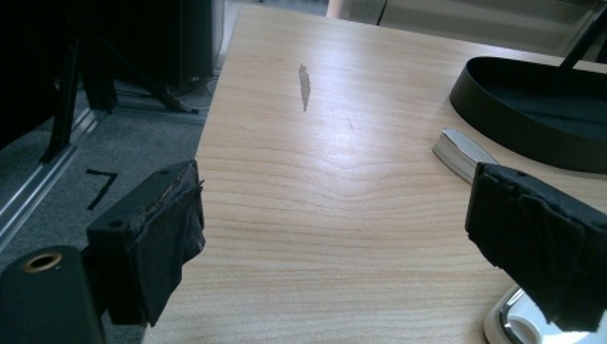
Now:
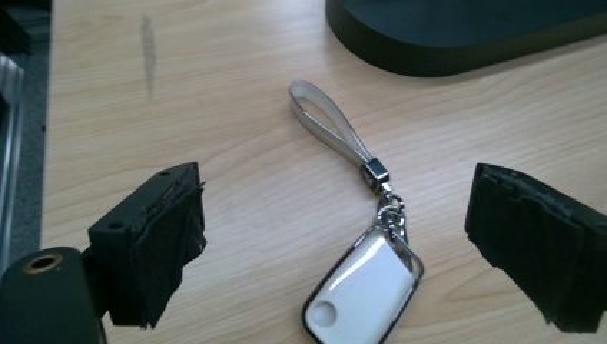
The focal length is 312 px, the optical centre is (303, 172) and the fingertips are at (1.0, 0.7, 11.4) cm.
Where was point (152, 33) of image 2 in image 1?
[307, 75]
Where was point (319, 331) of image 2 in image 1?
out of view
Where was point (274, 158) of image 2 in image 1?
[423, 182]
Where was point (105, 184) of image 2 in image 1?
[259, 153]
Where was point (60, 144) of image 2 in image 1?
[222, 115]
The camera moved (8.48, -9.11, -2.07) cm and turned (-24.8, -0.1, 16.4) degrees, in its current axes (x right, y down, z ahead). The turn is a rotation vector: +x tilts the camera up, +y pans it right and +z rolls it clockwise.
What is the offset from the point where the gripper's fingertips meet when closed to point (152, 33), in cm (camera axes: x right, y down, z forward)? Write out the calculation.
Match in image 1: (307, 75)
Lens distortion: small
Corrected for the turn = (307, 75) rotated by (24.8, 0.1, -16.4) degrees = (250, -103)
Parallax in y = -103 − 33 = -136 px
Pixels from centre = -103 − 172 = -275 px
Depth = (focal length × move down − pixels from centre × move ahead) / parallax = (312 × (-9.11) − (-275) × (-2.07)) / (-136) = (-2842.32 − 569.25) / (-136) = -3411.57 / (-136) = 25.1 cm
Right of the camera ≈ -12.3 cm
Down from the camera ≈ -11.3 cm
Offset = (right, down, depth) − fingertips = (-12.3, -11.3, 25.1) − (1.0, 0.7, 11.4) = (-13.3, -12.0, 13.7) cm
Would closing now pinch that exact spot? no
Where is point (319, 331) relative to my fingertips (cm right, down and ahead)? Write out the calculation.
Match in image 1: out of view, so can't triangulate
Estimated depth ≈ 15.1 cm
Right of the camera = (x − centre x) × depth / focal length = (319 − 303) × 15.1 / 312 = 0.8 cm
Down from the camera = (y − centre y) × depth / focal length = (331 − 172) × 15.1 / 312 = 7.7 cm
Offset = (right, down, depth) − fingertips = (0.8, 7.7, 15.1) − (1.0, 0.7, 11.4) = (-0.2, 7.0, 3.7) cm
Would closing now pinch that exact spot? no
